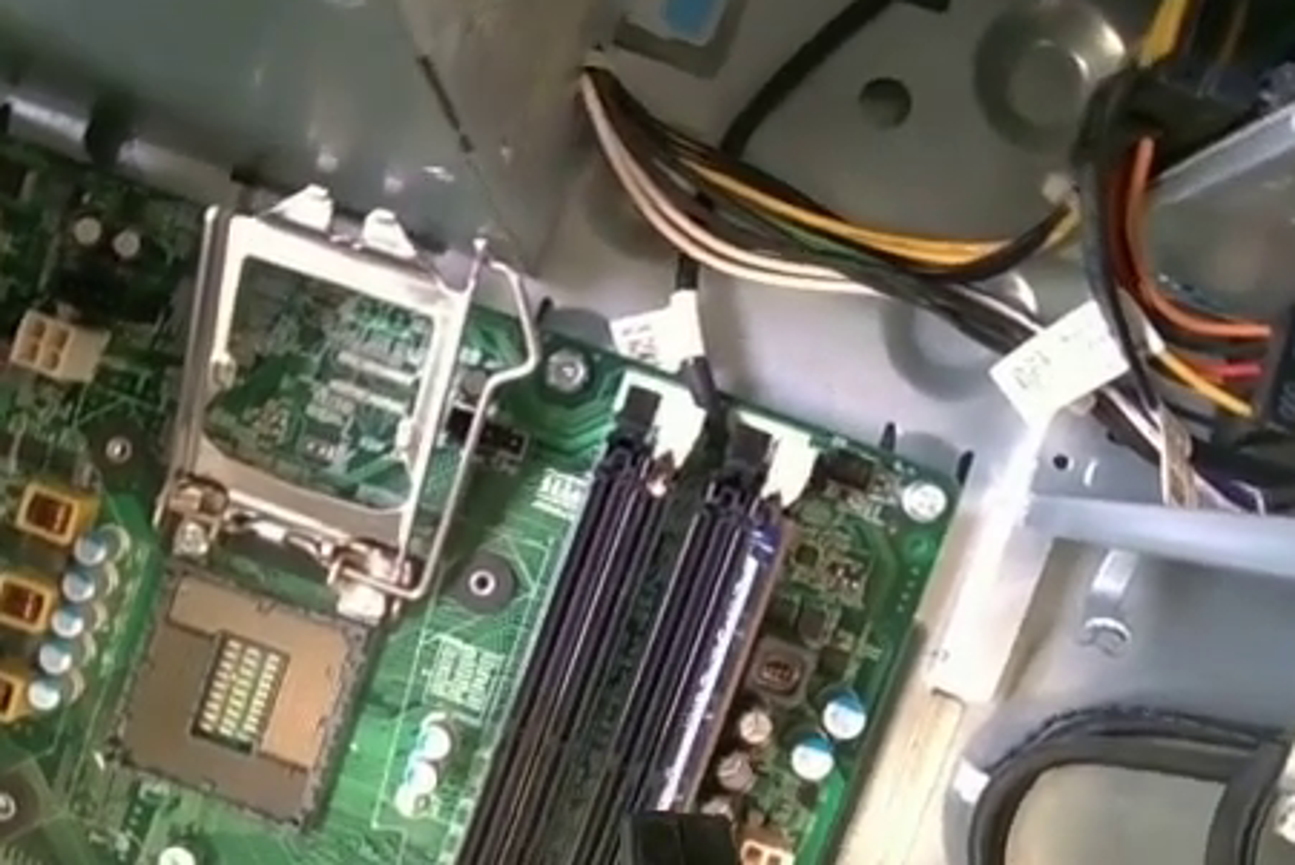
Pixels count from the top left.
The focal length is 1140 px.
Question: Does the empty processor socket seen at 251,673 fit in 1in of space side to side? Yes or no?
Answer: no

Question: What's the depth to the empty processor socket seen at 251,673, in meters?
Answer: 0.220m

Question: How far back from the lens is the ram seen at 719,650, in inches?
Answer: 7.7in

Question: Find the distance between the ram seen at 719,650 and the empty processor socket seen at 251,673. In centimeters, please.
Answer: 9.1cm

